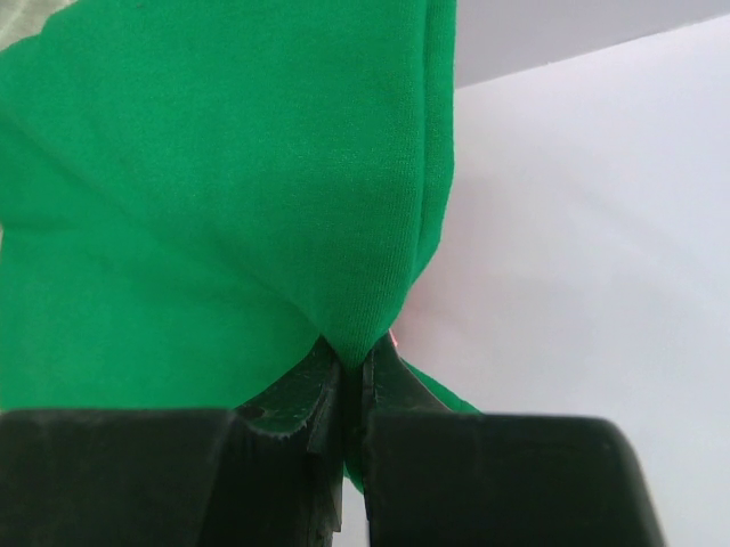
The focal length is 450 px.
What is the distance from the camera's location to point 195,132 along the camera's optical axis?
14.3 centimetres

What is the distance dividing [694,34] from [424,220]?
0.997ft

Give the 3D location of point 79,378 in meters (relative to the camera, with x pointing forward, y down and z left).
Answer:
(0.188, 0.046, 0.125)

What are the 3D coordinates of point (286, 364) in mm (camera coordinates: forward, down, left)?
(157, 33, 31)

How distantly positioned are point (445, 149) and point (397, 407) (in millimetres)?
69

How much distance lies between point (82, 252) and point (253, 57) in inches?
4.62

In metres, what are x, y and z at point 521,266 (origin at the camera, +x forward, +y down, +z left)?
(0.362, -0.004, -0.120)

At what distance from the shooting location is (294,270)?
0.129 m

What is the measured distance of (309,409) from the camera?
74 mm

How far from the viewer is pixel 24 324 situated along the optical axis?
197 millimetres

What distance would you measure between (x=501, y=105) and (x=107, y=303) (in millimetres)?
352

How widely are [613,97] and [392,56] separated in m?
0.284

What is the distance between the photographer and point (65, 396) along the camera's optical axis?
19.1 cm

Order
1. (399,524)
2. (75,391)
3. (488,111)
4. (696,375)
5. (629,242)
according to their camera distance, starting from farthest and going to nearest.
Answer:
(488,111), (629,242), (696,375), (75,391), (399,524)

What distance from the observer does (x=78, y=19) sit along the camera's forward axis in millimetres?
156

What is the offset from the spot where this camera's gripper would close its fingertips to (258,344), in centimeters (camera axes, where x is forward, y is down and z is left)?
(1.3, 0.8, 3.6)

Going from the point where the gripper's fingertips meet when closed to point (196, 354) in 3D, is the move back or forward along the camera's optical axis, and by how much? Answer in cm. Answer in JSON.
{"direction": "forward", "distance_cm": 2.4}

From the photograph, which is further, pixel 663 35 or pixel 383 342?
pixel 663 35

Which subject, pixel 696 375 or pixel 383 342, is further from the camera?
pixel 696 375

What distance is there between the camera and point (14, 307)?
0.198 meters

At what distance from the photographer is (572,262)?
1.088 ft

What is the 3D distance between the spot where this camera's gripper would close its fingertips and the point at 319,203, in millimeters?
47

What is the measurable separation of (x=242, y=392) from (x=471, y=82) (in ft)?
1.218

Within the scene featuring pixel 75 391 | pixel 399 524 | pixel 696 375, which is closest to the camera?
pixel 399 524

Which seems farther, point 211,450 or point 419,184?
point 419,184

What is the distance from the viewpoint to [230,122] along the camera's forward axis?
13.6 centimetres

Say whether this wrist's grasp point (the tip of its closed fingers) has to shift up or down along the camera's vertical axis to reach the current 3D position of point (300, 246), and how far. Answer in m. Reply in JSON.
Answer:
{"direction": "up", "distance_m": 0.025}
